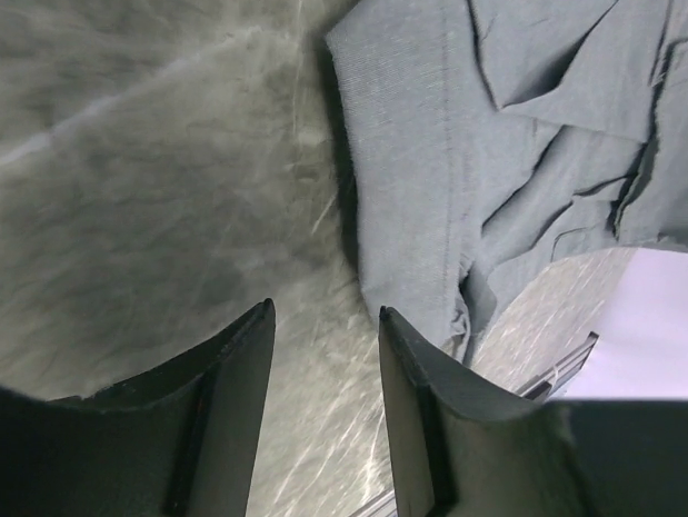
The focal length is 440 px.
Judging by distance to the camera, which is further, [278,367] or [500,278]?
[500,278]

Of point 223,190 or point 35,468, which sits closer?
point 35,468

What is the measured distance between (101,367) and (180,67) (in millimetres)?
88

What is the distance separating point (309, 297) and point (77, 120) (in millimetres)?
104

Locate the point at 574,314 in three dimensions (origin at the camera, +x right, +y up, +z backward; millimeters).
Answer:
(278, -67, -522)

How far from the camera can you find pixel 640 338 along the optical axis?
0.68 metres

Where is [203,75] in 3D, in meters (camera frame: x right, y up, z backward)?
(-0.035, 0.046, -0.108)

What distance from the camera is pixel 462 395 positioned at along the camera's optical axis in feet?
0.25

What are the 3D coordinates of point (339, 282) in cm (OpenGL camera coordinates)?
(-0.2, -1.0, -18.5)

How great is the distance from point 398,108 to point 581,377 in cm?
77.9

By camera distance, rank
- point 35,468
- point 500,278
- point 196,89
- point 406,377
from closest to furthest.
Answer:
1. point 35,468
2. point 406,377
3. point 196,89
4. point 500,278

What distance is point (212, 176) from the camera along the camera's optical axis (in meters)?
0.12

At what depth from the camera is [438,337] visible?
0.22 m

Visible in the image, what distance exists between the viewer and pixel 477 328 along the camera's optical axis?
25.3 centimetres

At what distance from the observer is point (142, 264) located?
4.76 inches

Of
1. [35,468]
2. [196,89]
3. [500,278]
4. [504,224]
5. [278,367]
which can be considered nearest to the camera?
[35,468]

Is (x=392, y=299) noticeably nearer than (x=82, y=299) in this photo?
No

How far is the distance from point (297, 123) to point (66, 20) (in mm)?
63

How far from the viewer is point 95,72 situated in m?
0.09

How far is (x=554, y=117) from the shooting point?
215 millimetres

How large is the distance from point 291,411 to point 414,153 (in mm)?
132

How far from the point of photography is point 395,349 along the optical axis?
106 mm

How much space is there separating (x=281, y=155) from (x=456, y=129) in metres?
0.07
